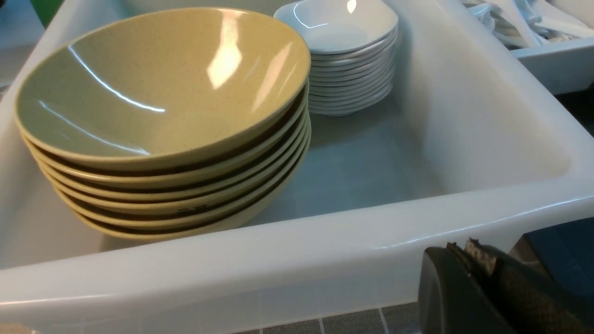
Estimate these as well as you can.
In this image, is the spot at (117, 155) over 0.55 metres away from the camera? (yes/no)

No

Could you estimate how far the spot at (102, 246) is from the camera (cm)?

38.3 centimetres

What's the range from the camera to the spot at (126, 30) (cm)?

39.2 centimetres

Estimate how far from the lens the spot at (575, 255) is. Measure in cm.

33.1 centimetres

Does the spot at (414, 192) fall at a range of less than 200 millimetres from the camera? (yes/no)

No

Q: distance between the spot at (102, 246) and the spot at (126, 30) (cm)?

20.0 centimetres

